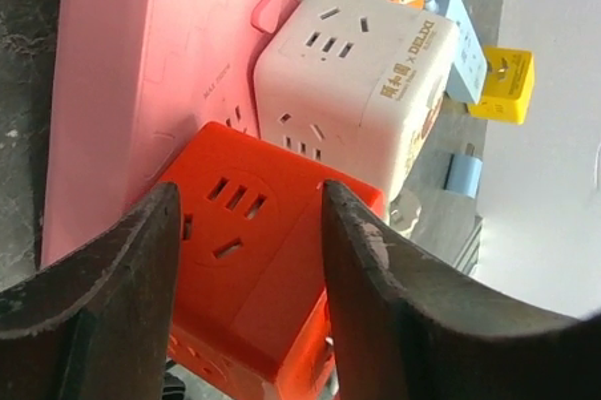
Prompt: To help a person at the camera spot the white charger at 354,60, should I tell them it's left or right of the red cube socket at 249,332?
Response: right

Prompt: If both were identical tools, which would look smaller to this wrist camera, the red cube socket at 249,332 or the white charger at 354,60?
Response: the white charger

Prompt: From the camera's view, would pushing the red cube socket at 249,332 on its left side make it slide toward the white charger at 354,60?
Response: yes

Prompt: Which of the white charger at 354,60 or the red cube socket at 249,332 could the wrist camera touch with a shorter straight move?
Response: the red cube socket

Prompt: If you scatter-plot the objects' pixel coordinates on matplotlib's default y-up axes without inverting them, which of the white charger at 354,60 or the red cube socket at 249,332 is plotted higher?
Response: the red cube socket

